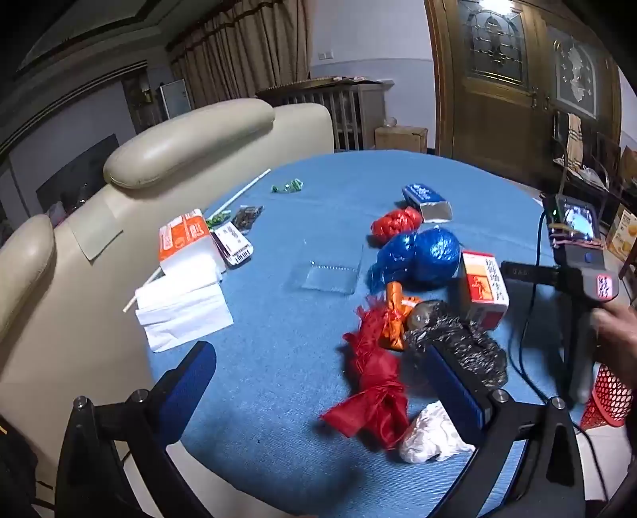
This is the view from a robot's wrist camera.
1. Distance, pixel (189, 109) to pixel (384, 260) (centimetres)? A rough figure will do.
451 cm
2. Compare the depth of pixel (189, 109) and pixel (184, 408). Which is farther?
Pixel (189, 109)
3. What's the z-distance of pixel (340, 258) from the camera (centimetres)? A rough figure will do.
34 cm
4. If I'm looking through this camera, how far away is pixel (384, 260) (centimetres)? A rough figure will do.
28 cm
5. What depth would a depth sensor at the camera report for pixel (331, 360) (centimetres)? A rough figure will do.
23 cm
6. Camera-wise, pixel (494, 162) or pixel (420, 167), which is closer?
Pixel (420, 167)
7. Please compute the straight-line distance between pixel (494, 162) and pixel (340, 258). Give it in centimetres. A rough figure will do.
255 cm
